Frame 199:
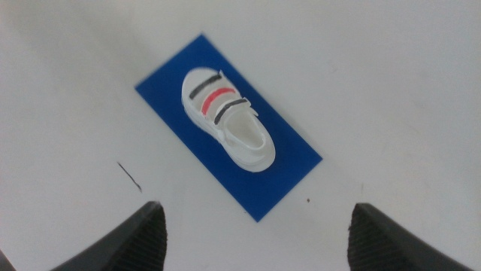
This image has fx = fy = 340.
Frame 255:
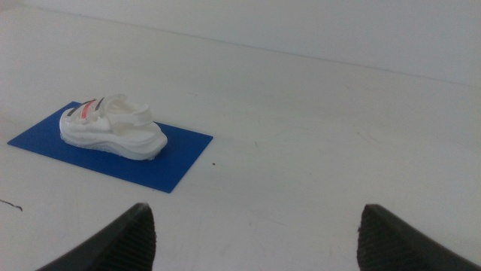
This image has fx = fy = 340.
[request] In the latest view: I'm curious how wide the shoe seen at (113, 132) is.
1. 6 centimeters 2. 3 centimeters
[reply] 1. 6 centimeters
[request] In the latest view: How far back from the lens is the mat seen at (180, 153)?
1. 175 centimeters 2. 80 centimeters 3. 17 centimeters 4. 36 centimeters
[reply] 4. 36 centimeters
